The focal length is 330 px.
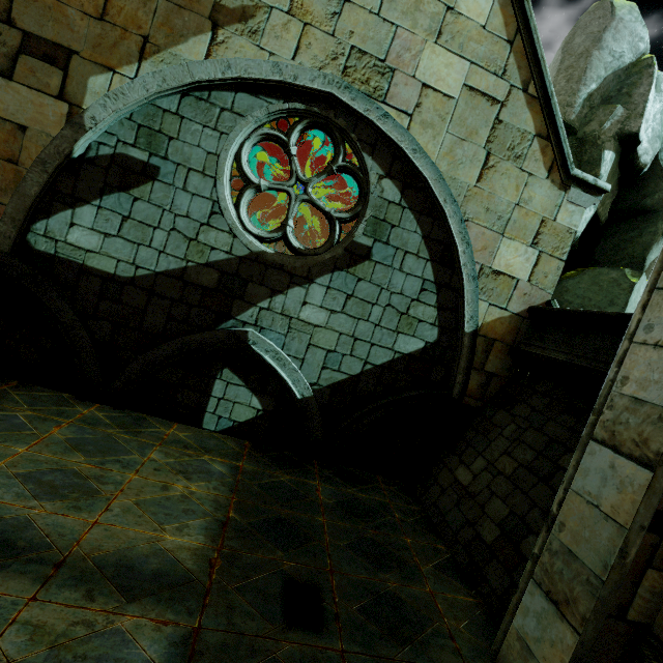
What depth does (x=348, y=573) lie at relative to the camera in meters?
4.24

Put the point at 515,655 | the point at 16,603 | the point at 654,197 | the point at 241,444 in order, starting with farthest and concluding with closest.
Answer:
1. the point at 654,197
2. the point at 241,444
3. the point at 515,655
4. the point at 16,603

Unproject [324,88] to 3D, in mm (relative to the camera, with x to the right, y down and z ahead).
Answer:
(-122, -4417, 6027)

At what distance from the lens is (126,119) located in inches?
228

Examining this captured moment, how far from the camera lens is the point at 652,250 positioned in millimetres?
12273

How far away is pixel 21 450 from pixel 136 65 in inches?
247

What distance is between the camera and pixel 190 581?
3428 mm

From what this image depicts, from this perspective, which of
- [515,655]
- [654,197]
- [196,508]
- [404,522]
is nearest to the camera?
[515,655]

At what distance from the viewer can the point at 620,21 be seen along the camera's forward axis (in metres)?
11.2

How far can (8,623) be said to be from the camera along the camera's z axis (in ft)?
8.55

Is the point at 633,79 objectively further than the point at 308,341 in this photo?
Yes

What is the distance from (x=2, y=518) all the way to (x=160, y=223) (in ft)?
15.5

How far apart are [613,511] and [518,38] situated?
8.04 metres

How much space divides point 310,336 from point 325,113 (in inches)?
165

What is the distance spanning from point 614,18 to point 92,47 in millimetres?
15750

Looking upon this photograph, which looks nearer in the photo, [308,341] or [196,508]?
[196,508]

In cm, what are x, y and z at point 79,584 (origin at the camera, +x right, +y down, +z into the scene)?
(-232, 233, 304)

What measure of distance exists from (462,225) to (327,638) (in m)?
6.76

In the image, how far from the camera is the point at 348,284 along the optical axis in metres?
6.64

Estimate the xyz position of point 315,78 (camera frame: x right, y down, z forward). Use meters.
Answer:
(-0.29, -4.58, 5.99)

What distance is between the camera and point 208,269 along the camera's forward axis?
6285 mm

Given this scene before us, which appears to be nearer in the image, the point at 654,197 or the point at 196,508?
the point at 196,508

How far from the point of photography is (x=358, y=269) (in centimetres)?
663
